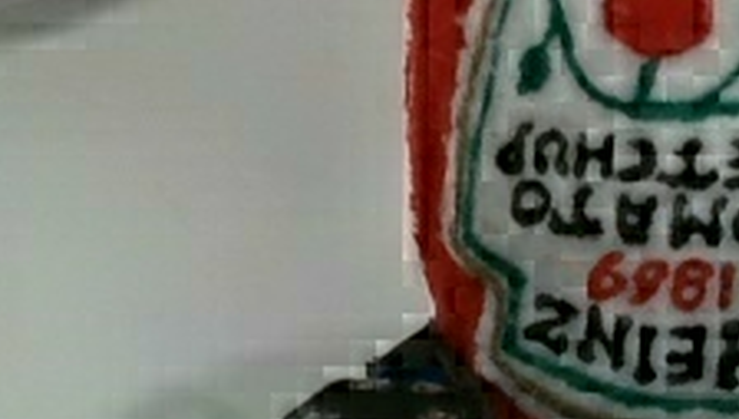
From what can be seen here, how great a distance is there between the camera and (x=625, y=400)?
0.424 ft

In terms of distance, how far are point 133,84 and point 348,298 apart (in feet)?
0.28

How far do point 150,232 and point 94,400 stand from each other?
4.8 centimetres

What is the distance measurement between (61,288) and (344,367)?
8.2cm

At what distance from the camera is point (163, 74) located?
11.59 inches

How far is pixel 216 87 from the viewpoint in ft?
0.96

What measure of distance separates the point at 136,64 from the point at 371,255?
0.285ft

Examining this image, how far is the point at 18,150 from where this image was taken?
0.29 m

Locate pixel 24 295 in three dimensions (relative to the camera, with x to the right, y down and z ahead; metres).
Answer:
(-0.095, 0.024, 0.289)

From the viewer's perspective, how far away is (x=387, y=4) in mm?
291

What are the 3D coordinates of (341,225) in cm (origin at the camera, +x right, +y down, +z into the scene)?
(-0.8, 0.5, 28.6)

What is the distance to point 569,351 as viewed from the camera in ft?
0.43

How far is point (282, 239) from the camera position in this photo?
11.31 inches

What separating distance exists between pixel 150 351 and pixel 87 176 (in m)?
0.05

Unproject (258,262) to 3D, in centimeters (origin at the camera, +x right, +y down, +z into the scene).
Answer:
(-3.1, 1.5, 28.7)

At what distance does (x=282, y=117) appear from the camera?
0.957ft

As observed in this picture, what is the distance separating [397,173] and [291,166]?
0.03 metres

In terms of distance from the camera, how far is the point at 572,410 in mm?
129
